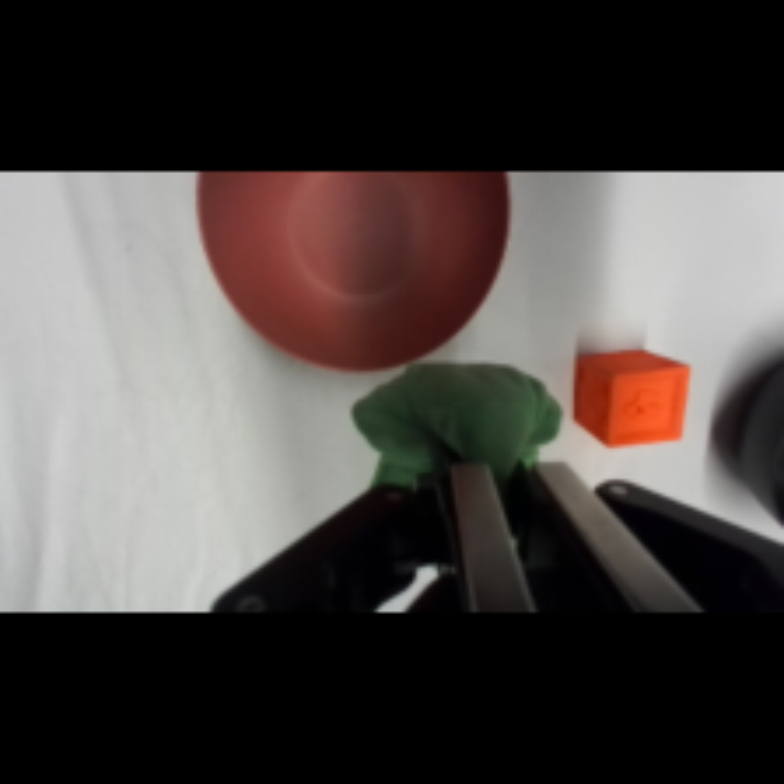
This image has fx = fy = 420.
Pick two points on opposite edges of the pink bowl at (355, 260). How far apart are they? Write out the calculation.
True span ≈ 16.4 cm
Opposite edges: (215, 271), (495, 271)
Apparent span = 495 - 215 = 280 px
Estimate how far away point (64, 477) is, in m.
0.333
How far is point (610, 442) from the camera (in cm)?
30.2
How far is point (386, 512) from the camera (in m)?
0.102
